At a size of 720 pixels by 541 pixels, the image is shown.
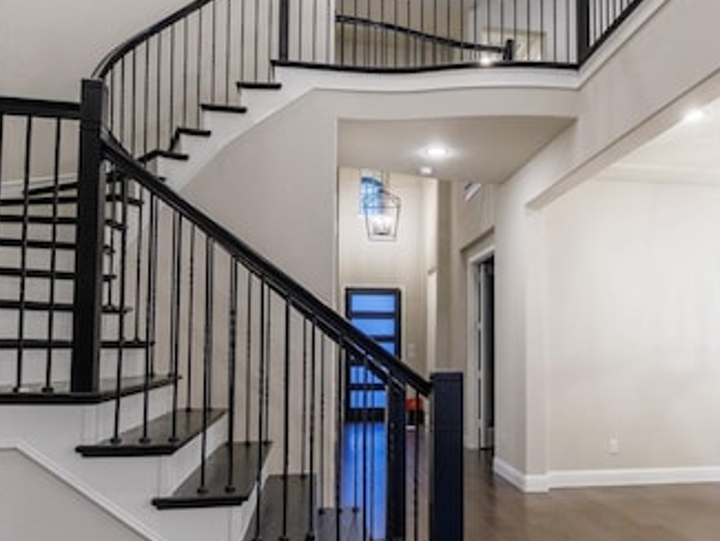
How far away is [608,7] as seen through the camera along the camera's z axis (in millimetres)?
4283

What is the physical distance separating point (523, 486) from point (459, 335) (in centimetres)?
320

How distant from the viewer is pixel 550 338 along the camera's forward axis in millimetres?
5677

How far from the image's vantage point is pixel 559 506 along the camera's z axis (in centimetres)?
486

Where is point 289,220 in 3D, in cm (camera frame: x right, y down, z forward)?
(-45, -32, 442)

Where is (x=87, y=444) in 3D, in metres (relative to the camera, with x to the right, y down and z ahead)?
(-0.90, 0.58, 2.26)

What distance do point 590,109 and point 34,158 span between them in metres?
3.86

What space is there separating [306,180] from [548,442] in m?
3.12

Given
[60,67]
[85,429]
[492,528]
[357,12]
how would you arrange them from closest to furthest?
[85,429]
[492,528]
[60,67]
[357,12]

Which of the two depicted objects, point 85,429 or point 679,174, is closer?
point 85,429

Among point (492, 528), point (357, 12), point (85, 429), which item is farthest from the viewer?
point (357, 12)

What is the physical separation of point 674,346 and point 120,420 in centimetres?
494

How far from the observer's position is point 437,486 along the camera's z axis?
2.19 meters

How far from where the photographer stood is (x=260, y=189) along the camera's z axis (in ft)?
14.6

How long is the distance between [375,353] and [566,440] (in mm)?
3870

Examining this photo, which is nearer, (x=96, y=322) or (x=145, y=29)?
(x=96, y=322)

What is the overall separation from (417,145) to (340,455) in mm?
3141

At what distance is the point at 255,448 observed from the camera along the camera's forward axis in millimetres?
3438

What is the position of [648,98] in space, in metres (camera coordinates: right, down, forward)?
(1.55, -0.91, 3.39)

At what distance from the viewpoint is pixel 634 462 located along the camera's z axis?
561 centimetres

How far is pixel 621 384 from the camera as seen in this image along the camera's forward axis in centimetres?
567

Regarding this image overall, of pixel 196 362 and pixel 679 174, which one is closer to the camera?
pixel 196 362

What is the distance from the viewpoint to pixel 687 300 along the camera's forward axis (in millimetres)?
5774
